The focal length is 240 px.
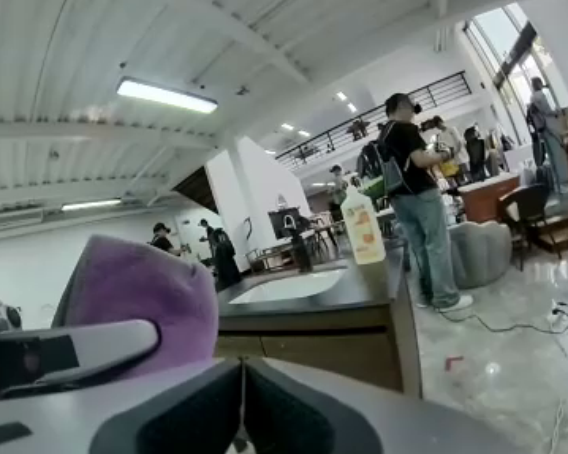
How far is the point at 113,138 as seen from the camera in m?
2.494

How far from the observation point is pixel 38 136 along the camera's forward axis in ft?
5.548

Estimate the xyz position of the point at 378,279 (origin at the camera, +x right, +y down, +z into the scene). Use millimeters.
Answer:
(260, 138, 633)

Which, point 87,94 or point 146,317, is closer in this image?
point 146,317

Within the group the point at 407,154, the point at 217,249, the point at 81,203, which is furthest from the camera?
the point at 81,203

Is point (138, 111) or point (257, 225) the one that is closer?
point (138, 111)

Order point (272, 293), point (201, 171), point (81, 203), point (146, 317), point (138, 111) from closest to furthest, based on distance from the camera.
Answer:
point (146, 317) → point (272, 293) → point (138, 111) → point (81, 203) → point (201, 171)

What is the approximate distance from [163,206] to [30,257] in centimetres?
329.3

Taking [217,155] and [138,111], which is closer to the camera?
[138,111]

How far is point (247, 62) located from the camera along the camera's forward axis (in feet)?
8.257

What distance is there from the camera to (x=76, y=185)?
3269mm

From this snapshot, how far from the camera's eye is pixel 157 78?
7.010ft

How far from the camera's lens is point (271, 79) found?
3041 mm

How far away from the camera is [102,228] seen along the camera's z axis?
4334 mm

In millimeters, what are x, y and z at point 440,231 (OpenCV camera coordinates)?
(1191, 24, 1703)

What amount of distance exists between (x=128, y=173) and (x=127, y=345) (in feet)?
16.351

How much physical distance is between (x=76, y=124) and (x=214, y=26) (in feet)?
6.386

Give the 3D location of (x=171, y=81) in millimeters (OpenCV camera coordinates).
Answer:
(-1207, -1677, 2293)

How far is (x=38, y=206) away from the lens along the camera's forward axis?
313.3 centimetres

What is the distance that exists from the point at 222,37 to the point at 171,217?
181.26 inches

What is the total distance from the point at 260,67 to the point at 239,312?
2.844m

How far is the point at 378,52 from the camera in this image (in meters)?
2.697

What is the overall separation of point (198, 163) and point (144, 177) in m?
1.353
